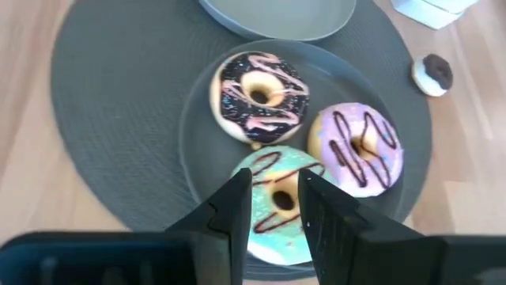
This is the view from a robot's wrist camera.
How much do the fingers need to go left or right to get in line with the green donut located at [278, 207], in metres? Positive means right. 0.007
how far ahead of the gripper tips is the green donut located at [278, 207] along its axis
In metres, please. 0.048
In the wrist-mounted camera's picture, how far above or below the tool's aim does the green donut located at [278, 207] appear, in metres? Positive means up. -0.045
